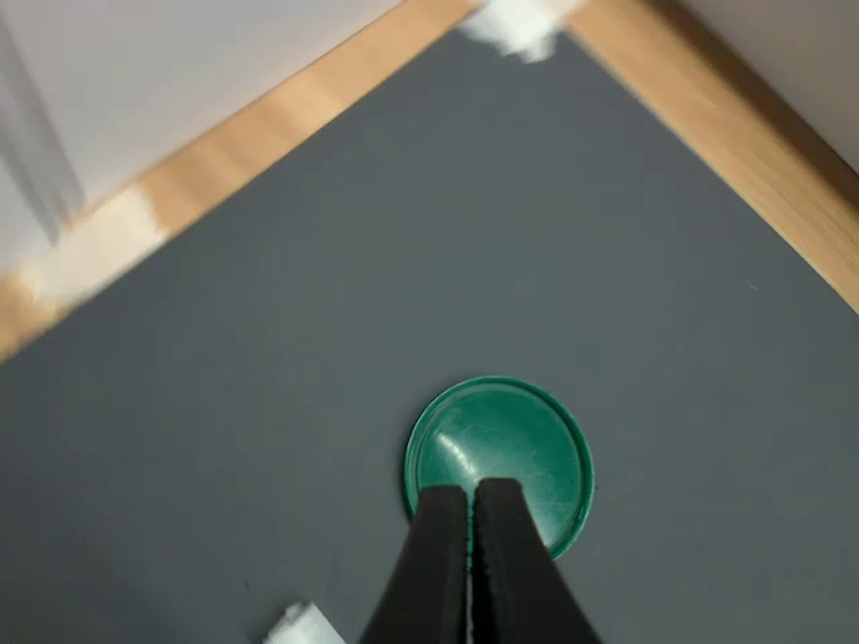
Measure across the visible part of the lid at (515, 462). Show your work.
Physical span ≈ 8.7 cm
Opposite edges: (411, 432), (594, 486)
Span in the image = √((594 - 411)² + (486 - 432)²) = 191 px
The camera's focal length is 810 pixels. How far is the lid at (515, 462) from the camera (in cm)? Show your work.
Depth = focal length × physical span / span in the image = 810 × 8.7 / 191 = 36.9 cm
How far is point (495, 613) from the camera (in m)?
0.141
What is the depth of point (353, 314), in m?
0.370
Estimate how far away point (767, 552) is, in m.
0.382
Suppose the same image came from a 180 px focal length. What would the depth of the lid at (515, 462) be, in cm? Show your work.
Depth = focal length × physical span / span in the image = 180 × 8.7 / 191 = 8.2 cm
